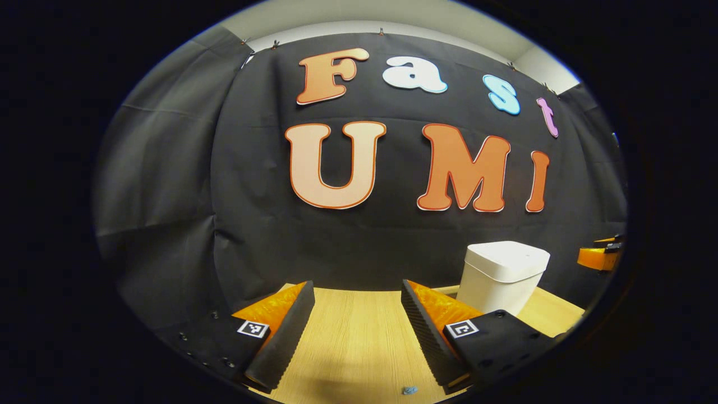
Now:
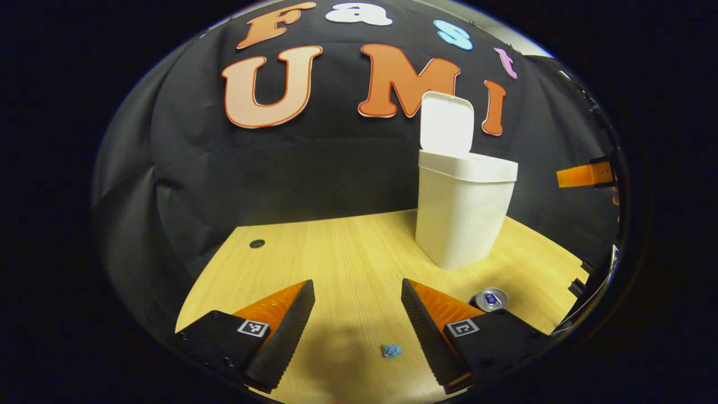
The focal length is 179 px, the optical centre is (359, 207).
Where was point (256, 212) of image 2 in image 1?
[309, 278]
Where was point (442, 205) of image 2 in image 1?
[479, 298]
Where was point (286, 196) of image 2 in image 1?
[340, 270]
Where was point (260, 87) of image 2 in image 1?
[325, 163]
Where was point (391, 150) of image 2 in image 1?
[442, 237]
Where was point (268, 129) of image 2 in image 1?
[332, 210]
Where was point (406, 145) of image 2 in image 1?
[456, 234]
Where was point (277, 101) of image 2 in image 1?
[343, 184]
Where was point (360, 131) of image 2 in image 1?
[417, 223]
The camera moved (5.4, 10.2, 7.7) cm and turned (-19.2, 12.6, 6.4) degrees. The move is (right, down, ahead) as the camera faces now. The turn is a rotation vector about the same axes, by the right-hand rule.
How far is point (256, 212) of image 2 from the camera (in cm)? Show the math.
Same point in image 1: (309, 278)
Lens distortion: too large to triangulate
Depth by eye: about 54.9 cm
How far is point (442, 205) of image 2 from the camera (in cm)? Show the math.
Same point in image 1: (479, 298)
Lens distortion: too large to triangulate
Depth by eye: about 34.5 cm
